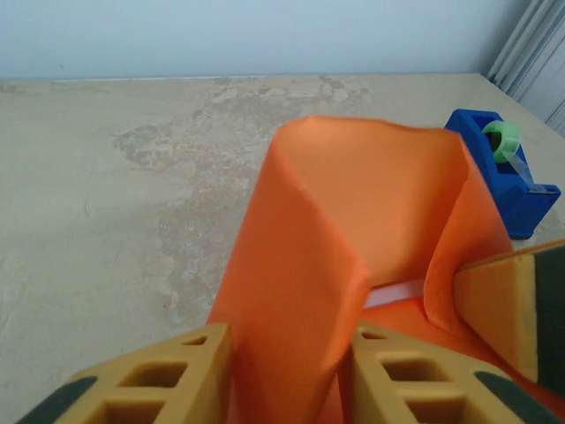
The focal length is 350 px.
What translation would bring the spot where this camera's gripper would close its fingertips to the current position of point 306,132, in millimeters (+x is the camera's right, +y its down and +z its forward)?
(7, -56, 2)

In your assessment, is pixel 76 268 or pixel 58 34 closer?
pixel 76 268

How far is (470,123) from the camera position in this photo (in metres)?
0.393

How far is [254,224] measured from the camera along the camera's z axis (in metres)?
0.090

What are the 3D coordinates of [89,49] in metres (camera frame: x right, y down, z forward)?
(-0.281, -0.238, 0.505)

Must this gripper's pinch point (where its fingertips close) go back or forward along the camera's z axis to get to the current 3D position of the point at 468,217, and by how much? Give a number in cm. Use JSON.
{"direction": "forward", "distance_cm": 2.2}

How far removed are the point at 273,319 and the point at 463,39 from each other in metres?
0.797

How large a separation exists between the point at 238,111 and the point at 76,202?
23.3 cm

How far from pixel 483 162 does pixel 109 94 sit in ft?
1.517

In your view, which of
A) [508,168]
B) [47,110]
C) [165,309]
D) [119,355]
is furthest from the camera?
[47,110]

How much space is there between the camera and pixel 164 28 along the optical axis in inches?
20.20

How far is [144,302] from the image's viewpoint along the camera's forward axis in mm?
268

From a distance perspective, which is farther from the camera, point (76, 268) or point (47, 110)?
point (47, 110)

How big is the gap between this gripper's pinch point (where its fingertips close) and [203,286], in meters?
0.203

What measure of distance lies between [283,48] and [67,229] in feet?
1.488

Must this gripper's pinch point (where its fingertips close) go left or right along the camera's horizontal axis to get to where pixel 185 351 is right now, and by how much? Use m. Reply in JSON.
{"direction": "left", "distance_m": 0.021}

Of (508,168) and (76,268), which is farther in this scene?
(508,168)

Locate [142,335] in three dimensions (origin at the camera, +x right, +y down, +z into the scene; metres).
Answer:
(-0.100, 0.092, 0.251)

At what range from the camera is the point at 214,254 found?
30.7 centimetres

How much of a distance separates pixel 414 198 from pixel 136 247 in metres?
0.256

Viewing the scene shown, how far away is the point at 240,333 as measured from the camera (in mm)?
90

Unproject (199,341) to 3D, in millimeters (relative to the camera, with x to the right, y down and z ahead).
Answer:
(-19, 31, 81)

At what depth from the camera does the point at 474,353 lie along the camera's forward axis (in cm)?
11.6

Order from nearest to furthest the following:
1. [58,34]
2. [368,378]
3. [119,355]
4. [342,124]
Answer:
[368,378] < [342,124] < [119,355] < [58,34]

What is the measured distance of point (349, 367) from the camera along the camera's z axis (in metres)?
0.077

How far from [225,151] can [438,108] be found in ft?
1.191

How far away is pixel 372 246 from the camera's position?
0.118 metres
